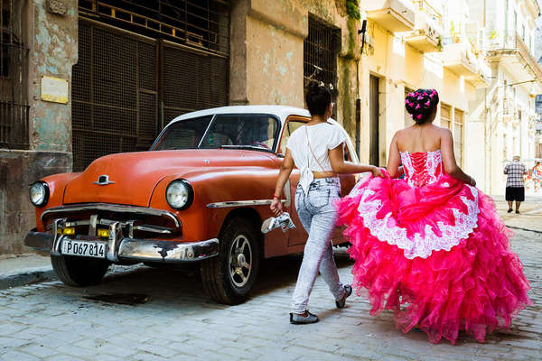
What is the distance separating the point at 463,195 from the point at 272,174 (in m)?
1.91

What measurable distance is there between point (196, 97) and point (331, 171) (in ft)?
22.0

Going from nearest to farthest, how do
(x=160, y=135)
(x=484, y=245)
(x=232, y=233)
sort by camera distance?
(x=484, y=245), (x=232, y=233), (x=160, y=135)

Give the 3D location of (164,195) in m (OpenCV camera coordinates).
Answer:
(-0.79, 0.11, 4.23)

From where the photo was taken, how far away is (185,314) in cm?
439

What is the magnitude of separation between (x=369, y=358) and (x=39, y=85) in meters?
5.75

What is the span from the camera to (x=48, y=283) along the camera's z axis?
5.64 metres

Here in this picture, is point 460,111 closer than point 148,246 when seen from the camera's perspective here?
No

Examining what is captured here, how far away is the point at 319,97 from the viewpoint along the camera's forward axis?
162 inches

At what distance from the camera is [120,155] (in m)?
4.82

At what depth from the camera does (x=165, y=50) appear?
31.9 feet

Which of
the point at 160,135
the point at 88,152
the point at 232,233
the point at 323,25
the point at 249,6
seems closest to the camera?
the point at 232,233

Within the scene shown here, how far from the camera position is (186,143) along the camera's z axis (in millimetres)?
5789

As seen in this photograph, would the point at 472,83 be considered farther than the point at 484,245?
Yes

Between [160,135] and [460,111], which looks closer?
[160,135]

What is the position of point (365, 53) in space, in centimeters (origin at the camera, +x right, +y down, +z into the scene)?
(257, -346, 1556)

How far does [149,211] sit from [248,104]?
6.93 meters

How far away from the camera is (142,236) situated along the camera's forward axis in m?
4.50

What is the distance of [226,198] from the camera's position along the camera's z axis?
4.51 m

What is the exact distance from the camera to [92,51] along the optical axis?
329 inches

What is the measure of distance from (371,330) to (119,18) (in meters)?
6.87

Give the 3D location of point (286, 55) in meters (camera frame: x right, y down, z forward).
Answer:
(0.34, -2.71, 12.38)

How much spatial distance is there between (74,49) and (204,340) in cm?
538
